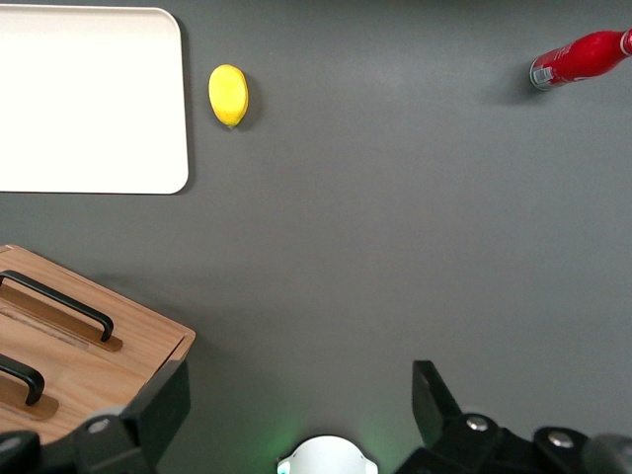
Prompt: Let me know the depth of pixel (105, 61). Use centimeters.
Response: about 56.4 cm

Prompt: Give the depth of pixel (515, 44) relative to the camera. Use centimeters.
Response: about 56.7 cm

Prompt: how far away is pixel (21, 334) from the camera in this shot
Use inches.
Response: about 18.2 in

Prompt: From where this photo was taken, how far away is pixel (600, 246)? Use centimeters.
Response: about 63.7 cm

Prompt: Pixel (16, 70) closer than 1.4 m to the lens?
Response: yep

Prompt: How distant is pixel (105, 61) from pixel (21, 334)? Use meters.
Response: about 0.398 m

